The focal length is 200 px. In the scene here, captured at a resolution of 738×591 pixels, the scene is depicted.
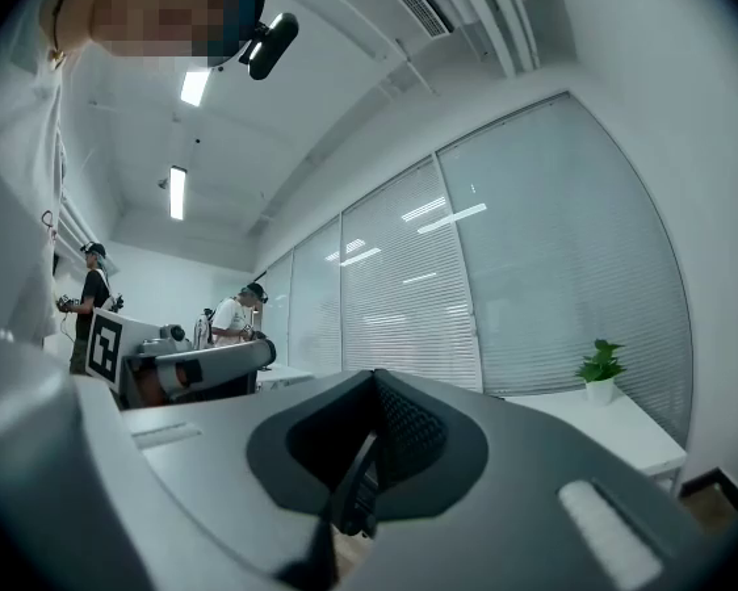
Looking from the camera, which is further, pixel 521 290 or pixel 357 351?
pixel 357 351

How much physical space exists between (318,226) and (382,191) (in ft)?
3.152

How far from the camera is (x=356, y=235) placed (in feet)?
5.624

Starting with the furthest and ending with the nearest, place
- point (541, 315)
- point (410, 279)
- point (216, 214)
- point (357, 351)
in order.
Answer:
point (216, 214), point (357, 351), point (410, 279), point (541, 315)

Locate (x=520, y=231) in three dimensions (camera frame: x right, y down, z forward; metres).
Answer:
(0.774, -0.313, 0.825)

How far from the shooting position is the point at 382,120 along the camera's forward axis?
161.9cm

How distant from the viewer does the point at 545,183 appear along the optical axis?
716mm

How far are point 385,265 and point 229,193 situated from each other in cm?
306.0

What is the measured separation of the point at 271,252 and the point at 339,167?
6.505 feet

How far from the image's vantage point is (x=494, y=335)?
89.4 cm

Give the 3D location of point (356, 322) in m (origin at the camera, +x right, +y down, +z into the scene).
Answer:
(-0.101, 0.218, 1.600)

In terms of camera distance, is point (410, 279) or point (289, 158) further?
point (289, 158)

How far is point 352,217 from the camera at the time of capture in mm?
1785

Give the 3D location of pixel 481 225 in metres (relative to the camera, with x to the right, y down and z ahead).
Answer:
(0.631, -0.387, 0.975)

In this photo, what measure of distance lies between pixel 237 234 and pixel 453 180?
171.70 inches

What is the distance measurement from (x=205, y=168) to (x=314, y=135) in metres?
1.749

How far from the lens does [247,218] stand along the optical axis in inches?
130.77

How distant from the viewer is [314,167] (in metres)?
2.502

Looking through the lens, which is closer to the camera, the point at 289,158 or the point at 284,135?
the point at 284,135

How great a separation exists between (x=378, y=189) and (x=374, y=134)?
0.754 metres

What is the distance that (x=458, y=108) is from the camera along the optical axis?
1.050 metres

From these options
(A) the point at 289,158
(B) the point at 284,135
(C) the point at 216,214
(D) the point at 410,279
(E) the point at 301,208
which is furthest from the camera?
(C) the point at 216,214

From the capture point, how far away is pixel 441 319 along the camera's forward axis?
1.108 meters
